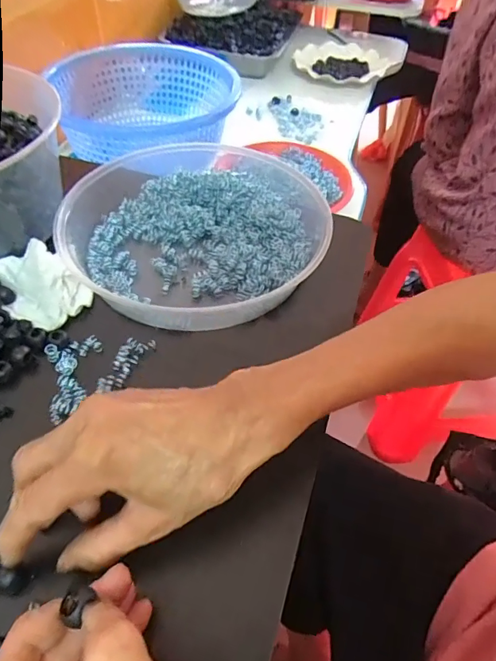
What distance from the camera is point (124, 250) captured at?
41.1 cm

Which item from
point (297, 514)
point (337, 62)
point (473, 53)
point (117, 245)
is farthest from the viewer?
point (337, 62)

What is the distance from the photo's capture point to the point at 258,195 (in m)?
0.441

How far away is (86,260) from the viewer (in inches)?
15.69

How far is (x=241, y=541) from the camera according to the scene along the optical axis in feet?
0.945

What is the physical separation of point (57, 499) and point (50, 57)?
802 mm

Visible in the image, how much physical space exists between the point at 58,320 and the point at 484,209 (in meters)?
0.650

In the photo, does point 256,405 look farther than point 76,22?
No

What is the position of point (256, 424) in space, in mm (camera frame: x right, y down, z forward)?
(4, 47, 229)

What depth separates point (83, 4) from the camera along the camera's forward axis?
725mm

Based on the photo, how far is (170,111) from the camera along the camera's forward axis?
31.43 inches

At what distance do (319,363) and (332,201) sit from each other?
16.19 inches

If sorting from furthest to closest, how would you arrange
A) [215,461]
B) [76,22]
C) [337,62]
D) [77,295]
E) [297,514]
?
[337,62], [76,22], [77,295], [297,514], [215,461]

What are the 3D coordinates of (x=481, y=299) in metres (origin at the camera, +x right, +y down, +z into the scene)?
(0.147, -0.019, 0.287)

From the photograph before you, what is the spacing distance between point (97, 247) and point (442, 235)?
640mm

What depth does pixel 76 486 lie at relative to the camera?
0.687 ft

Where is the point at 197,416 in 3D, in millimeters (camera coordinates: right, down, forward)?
(-26, 43, 231)

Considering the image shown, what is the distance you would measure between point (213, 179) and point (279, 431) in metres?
0.297

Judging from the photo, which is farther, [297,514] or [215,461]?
[297,514]

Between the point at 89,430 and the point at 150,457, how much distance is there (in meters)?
0.031

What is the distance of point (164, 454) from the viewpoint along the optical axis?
214mm

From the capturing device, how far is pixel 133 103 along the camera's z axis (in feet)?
2.557
